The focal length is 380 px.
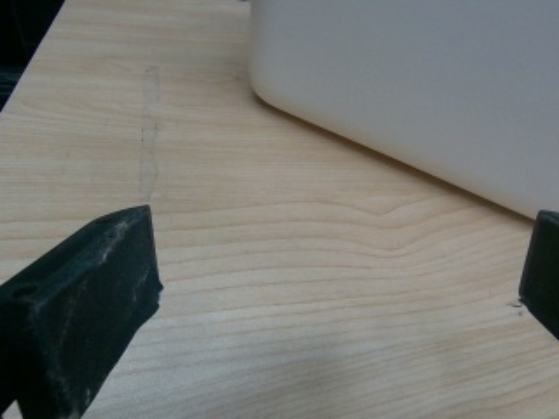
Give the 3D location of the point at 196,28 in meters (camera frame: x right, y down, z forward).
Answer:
(-0.078, -0.172, 0.364)

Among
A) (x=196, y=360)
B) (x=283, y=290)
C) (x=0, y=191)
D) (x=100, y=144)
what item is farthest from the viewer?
(x=100, y=144)

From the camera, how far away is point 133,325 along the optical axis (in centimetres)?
8.4

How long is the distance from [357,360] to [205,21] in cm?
35.6

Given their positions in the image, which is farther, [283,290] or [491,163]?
[491,163]

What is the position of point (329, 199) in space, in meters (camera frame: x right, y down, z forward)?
(0.028, -0.005, 0.208)

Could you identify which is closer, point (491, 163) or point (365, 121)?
point (491, 163)

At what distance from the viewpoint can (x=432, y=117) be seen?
0.197m

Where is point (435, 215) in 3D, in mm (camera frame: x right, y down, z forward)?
(89, 3, 211)

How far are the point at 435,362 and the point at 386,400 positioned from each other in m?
0.028

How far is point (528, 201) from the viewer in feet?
0.645

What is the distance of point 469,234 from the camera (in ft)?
0.664

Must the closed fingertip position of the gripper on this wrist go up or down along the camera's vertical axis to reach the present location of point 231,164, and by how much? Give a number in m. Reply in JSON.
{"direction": "up", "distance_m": 0.033}

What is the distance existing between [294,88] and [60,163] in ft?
0.446

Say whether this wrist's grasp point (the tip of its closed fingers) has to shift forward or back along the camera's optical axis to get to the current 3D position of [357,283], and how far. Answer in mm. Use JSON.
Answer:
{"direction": "forward", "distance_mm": 57}

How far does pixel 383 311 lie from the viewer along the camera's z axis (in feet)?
0.525

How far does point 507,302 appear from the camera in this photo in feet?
0.561

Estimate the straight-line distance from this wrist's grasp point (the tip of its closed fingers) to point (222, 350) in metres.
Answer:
0.064

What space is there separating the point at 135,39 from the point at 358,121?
21.8 centimetres

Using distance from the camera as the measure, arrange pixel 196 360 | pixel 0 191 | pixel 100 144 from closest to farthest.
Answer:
pixel 196 360 → pixel 0 191 → pixel 100 144

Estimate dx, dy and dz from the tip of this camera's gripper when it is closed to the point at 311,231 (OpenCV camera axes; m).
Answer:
(-0.001, 0.003, 0.077)

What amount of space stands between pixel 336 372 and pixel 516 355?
0.080 metres

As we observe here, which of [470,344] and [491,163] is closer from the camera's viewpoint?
[470,344]

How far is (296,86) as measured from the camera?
0.232 meters

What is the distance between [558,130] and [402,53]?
0.267ft

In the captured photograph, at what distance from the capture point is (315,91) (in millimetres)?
227

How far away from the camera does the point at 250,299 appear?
158mm
